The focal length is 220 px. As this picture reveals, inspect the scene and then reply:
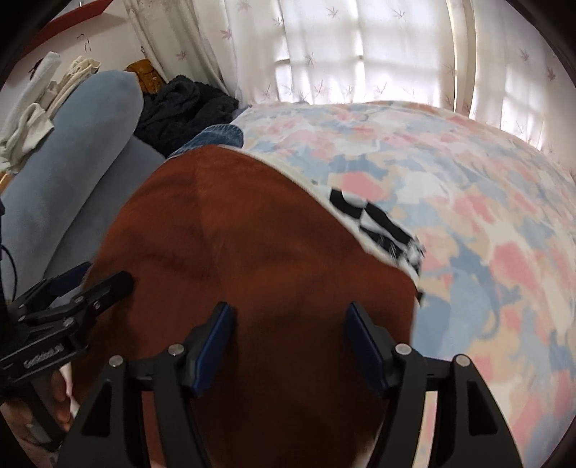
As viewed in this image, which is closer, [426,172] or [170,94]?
[426,172]

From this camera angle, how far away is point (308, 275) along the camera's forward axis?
0.385 feet

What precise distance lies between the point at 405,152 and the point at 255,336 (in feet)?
1.626

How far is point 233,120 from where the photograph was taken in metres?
0.738

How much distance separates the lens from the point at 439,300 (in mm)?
234

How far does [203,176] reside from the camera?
0.159 metres

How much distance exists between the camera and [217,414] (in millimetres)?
82

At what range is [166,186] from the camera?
0.162 m

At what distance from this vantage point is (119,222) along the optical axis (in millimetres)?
156

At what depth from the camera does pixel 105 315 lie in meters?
0.115

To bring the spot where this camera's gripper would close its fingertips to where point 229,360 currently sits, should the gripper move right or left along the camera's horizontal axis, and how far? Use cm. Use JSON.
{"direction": "left", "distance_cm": 3.0}

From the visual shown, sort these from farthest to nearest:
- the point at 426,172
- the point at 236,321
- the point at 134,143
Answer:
1. the point at 134,143
2. the point at 426,172
3. the point at 236,321

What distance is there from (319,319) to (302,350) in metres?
0.017

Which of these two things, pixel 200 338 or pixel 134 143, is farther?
pixel 134 143

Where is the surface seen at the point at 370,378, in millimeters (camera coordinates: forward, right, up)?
(69, 31, -49)

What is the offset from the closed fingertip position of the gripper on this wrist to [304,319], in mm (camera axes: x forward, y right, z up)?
(-23, 6, 1)

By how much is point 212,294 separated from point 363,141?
50.9 centimetres

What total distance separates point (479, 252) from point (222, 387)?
1.213 feet

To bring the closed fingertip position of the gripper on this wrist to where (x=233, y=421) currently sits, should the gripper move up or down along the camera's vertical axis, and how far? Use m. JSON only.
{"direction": "down", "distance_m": 0.047}

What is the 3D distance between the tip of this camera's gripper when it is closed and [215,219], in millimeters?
74

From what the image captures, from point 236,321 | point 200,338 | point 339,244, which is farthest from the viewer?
point 339,244

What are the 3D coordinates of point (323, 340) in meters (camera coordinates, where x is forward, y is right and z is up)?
(0.101, 0.017, -0.045)

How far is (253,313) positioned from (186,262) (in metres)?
0.057

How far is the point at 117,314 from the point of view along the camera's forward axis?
116 millimetres

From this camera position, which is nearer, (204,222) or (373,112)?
(204,222)

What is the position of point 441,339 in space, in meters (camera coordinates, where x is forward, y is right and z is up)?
(0.207, 0.187, -0.111)

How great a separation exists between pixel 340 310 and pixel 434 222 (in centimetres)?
29.0
